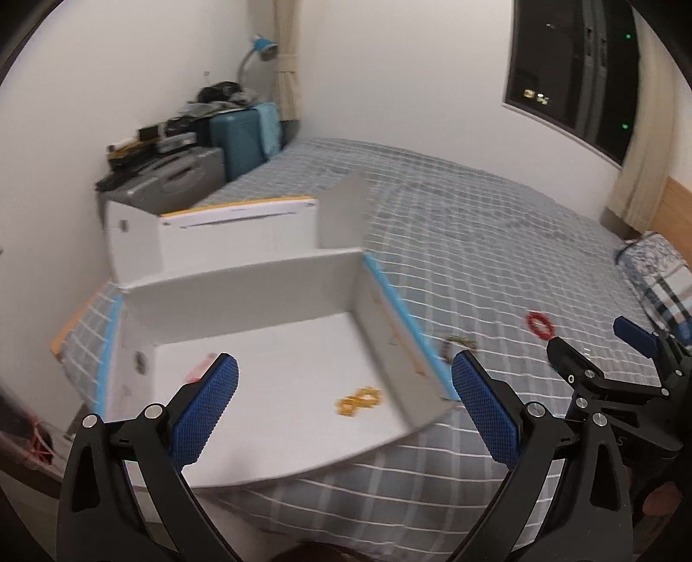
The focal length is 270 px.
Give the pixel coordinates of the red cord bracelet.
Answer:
(200, 371)

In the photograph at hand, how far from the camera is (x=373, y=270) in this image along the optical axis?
0.334 metres

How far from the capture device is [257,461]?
0.243m

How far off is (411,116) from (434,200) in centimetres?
48.6

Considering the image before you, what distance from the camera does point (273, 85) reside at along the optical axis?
0.942m

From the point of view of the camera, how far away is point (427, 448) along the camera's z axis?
0.885 ft

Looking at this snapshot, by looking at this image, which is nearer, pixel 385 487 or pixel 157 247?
pixel 385 487

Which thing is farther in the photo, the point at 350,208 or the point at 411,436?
the point at 350,208

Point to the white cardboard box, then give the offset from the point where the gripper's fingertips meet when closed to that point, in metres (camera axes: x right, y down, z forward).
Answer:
[242, 298], offset (-0.134, -0.016, 0.204)

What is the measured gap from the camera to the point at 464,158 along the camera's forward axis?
3.456 feet

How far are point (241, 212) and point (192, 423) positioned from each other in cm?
49.7

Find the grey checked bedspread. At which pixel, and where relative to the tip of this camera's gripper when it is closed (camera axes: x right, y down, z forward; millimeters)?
[476,260], offset (338, -98, 490)

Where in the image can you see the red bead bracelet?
(539, 324)

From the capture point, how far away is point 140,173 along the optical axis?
579 millimetres

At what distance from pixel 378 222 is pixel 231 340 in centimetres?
50.1

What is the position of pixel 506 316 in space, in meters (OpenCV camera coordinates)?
(0.322, 0.064, 0.457)

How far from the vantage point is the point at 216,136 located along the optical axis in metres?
0.808

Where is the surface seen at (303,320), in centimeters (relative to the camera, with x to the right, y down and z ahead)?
(-6.3, 5.5, 40.5)

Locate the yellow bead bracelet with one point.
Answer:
[358,400]

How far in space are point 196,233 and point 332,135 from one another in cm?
97.4

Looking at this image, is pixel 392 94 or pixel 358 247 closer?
pixel 358 247

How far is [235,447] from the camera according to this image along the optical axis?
0.822 feet
